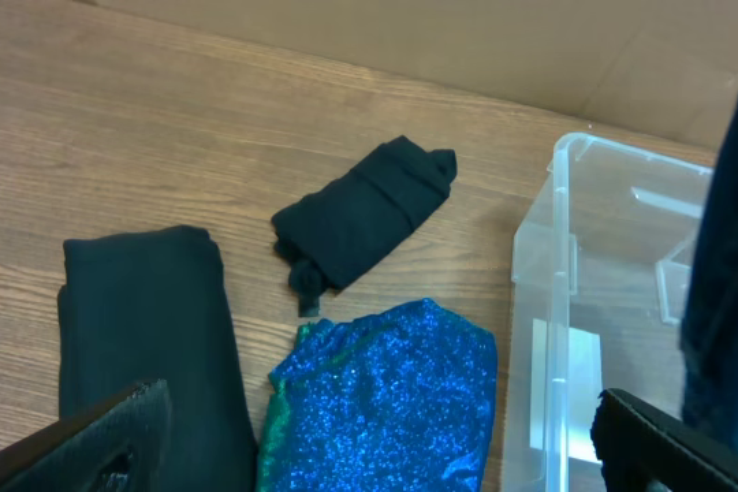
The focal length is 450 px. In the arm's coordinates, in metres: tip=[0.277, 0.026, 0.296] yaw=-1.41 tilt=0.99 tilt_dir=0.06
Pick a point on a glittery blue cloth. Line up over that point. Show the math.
Glittery blue cloth: pixel (380, 412)
Spot straight below the gripper: (321, 470)
Gap right in the picture ≈ 0.040 m
Gap up in the picture ≈ 0.039 m
Picture right, in the arm's axes = (cos(yaw), sin(yaw)) = (cos(-1.41), sin(-1.41)) = (0.160, -0.987)
Picture up, in the arm's axes = (-sin(yaw), cos(yaw)) = (0.987, 0.160)
Move = gap right * picture right + gap up * picture up = 0.040 * (0.160, -0.987) + 0.039 * (0.987, 0.160) = (0.045, -0.033) m
Goal = tip + move = (0.277, 0.026) + (0.045, -0.033) = (0.322, -0.007) m
Distance to move = sqrt(0.045^2 + (-0.033)^2) = 0.056 m
Lined up before the move (within 0.02 m)? 0.056 >= 0.02, so no
